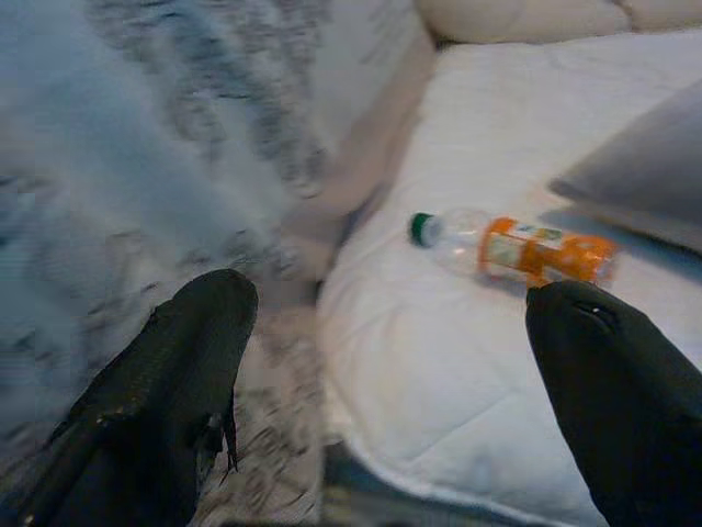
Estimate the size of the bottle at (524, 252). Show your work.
True size ≈ 18.2 cm
Endpoints: (409, 232), (613, 268)
Apparent size = √((613 - 409)² + (268 - 232)²) = 207 px
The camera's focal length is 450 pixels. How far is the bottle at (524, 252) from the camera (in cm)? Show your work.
Distance = focal length · true size / apparent size = 450 · 18.2 / 207 = 39.6 cm
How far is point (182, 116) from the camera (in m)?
0.261
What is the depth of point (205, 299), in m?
0.084
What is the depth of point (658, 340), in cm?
7.0
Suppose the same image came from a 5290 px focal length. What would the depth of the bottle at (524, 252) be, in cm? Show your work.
Distance = focal length · true size / apparent size = 5290 · 18.2 / 207 = 465.1 cm
